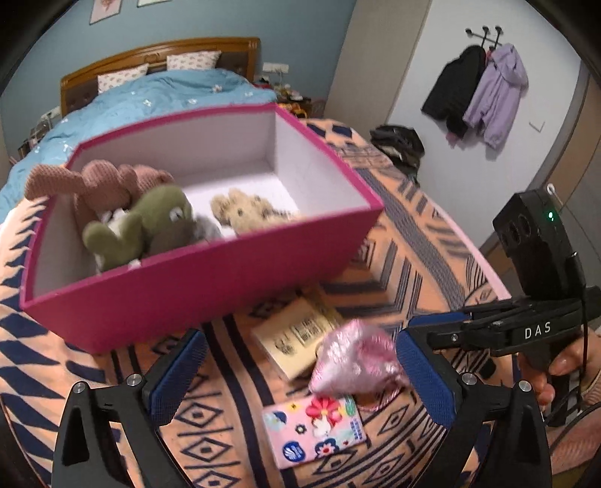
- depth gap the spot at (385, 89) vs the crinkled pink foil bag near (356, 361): 1.22 meters.
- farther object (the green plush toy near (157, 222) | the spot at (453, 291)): The spot at (453, 291).
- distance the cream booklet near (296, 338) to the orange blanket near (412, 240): 0.25 meters.
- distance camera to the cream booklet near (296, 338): 0.18 meters.
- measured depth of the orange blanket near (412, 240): 0.33 meters.
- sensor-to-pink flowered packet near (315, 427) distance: 0.14 meters.
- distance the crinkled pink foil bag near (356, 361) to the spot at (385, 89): 2.02 meters.
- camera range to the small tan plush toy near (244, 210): 0.24 meters.
